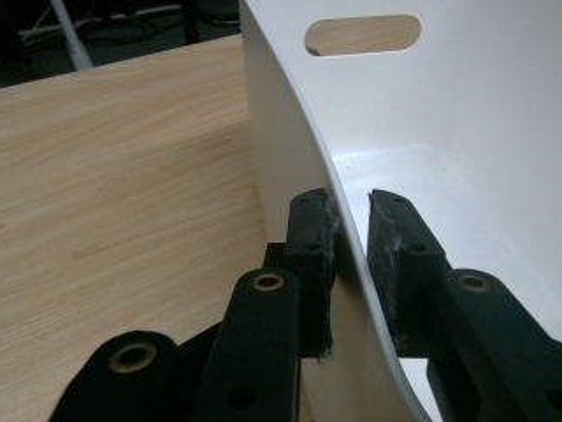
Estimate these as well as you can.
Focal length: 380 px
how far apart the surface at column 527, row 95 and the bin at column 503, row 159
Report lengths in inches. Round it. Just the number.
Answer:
2
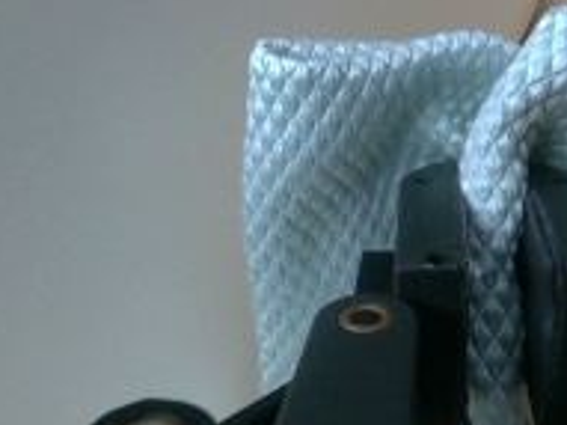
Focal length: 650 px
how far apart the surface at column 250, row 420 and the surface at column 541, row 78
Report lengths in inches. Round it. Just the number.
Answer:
2
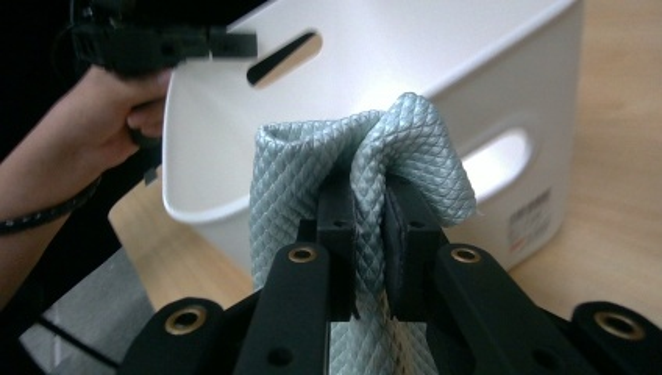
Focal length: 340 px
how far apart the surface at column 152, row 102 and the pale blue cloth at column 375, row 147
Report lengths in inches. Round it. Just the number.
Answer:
11
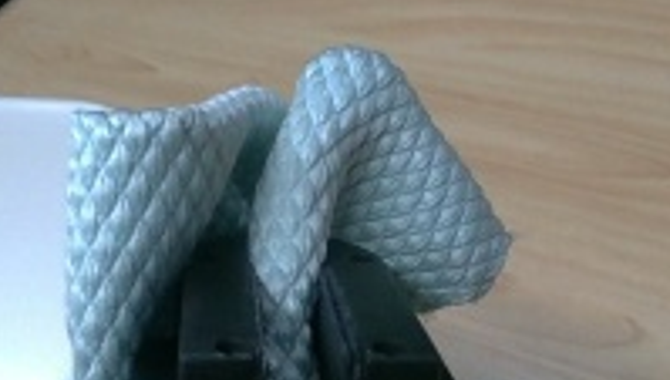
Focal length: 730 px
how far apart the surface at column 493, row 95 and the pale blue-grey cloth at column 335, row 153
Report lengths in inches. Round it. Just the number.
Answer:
9
